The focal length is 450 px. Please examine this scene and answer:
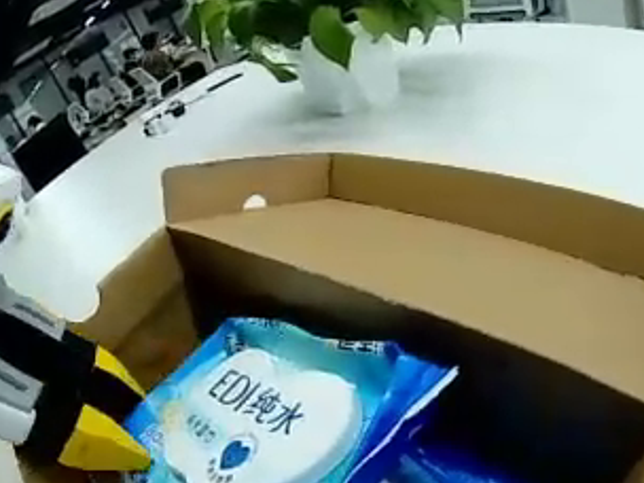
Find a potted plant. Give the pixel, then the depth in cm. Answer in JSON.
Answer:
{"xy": [331, 1], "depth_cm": 48.8}

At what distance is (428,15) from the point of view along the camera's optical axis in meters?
0.53

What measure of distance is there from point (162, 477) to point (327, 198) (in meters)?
0.26

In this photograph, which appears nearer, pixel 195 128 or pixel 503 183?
pixel 503 183

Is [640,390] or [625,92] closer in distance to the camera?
[640,390]

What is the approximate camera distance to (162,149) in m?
0.89

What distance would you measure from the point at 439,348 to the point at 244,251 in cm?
11.2

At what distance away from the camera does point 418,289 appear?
16.3 cm

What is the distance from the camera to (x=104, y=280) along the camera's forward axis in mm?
259

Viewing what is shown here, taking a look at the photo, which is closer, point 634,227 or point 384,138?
point 634,227

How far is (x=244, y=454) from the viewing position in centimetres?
15.4

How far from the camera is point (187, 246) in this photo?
27.2cm

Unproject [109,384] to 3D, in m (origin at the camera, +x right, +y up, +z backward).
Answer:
(-0.119, -0.075, -0.219)

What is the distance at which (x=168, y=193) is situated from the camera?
28.6 cm

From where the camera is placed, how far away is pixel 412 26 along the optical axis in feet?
1.77

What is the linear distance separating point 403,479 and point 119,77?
272.00 inches

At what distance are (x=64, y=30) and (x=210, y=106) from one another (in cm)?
600.4

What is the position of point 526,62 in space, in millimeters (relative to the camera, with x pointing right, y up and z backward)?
(306, 289, -600)
